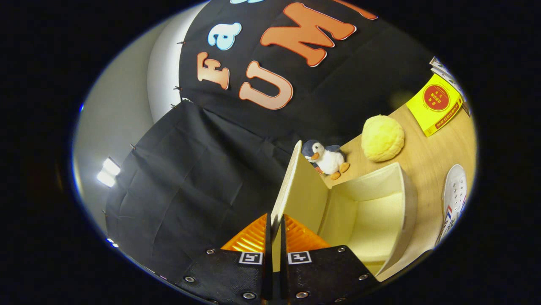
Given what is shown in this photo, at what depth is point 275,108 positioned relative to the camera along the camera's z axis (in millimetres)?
737

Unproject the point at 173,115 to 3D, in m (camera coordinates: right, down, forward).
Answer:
(-0.862, -0.417, 0.901)

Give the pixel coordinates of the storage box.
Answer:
(380, 212)

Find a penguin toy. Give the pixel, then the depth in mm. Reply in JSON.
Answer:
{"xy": [327, 159], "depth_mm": 549}

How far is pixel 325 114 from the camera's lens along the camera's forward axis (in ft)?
2.070

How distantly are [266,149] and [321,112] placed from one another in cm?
47.4

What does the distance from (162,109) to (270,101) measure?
1.453m

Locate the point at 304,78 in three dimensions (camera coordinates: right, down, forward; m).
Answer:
(0.135, -0.406, 0.514)

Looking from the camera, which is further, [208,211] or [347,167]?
[208,211]

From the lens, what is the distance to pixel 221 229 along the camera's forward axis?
703 millimetres

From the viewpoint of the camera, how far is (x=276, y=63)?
0.495 meters

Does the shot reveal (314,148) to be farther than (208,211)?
No

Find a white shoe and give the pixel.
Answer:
(455, 195)

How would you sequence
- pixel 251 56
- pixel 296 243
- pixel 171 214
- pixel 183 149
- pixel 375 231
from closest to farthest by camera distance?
pixel 296 243 < pixel 375 231 < pixel 251 56 < pixel 171 214 < pixel 183 149

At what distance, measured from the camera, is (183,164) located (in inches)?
31.23

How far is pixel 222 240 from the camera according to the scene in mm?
670

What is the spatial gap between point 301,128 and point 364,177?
1.907ft

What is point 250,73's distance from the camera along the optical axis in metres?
0.591

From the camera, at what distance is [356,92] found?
1.489 ft

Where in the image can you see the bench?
[427, 161]

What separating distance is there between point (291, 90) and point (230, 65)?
395 millimetres
